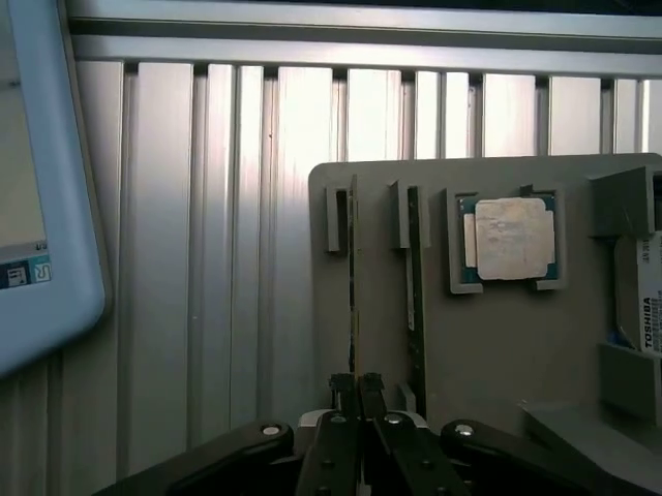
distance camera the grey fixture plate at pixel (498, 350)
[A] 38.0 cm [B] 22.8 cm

B

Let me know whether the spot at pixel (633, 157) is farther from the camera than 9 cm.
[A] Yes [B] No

A

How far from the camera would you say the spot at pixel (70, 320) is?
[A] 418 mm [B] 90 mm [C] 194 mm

C

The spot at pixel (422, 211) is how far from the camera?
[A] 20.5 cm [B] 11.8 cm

A

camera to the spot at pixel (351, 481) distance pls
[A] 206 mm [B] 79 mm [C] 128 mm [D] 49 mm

B

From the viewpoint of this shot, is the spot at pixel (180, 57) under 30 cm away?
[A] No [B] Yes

B

